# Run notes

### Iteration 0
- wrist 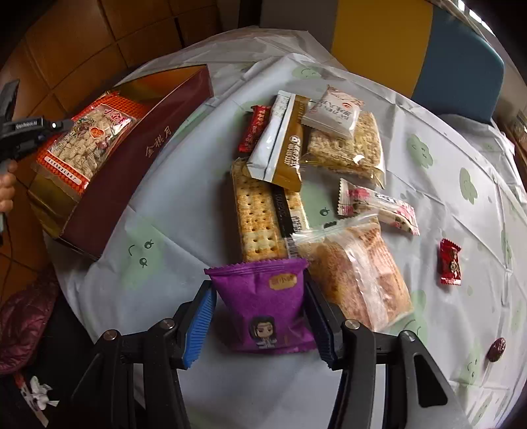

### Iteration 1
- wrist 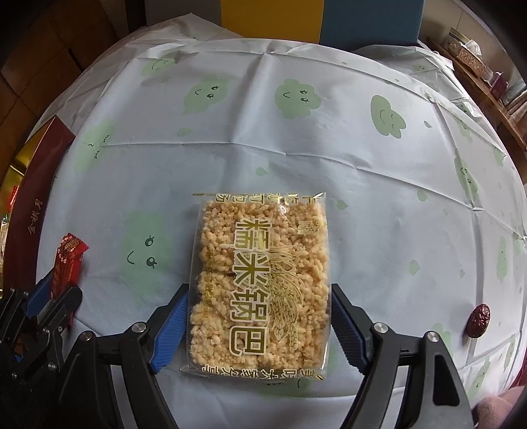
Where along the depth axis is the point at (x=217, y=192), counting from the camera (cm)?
13
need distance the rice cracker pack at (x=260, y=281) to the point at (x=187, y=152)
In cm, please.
11
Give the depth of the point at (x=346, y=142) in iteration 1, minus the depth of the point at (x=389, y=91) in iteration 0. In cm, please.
-10
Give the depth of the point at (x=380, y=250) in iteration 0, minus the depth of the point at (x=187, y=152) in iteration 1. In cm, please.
-3
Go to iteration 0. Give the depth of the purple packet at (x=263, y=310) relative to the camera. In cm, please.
10
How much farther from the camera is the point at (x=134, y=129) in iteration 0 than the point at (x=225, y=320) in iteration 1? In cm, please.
4
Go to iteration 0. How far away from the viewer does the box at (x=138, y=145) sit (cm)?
15
